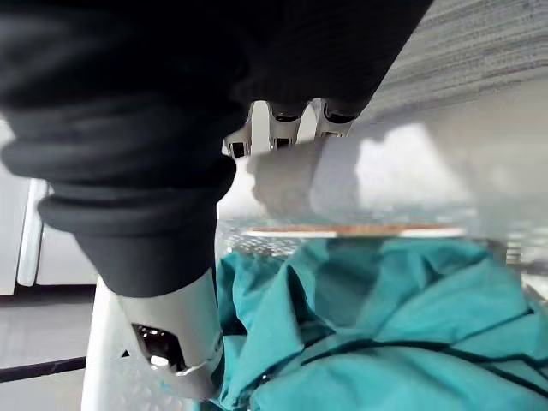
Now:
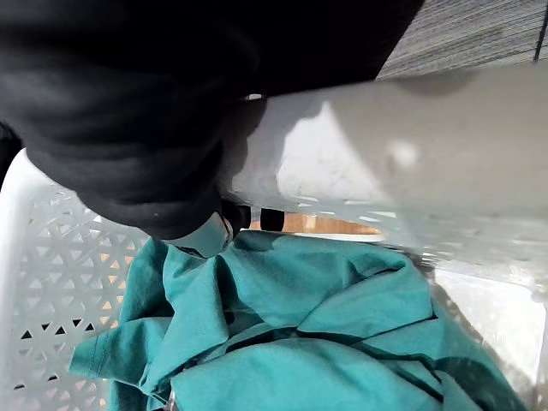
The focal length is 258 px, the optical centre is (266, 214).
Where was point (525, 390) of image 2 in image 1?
out of view
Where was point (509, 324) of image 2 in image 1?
out of view
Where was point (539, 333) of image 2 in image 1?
out of view
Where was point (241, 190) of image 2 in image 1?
moved
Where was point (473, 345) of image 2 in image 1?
out of view
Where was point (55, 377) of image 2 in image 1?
out of view
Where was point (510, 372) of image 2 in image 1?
out of view
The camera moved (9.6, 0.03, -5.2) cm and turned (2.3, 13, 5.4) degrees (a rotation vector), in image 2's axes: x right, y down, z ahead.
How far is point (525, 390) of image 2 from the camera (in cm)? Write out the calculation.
Match in image 1: out of view, so can't triangulate
Depth ≈ 11.2 cm
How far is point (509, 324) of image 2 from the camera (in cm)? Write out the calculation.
Match in image 1: out of view, so can't triangulate
Depth ≈ 11.9 cm
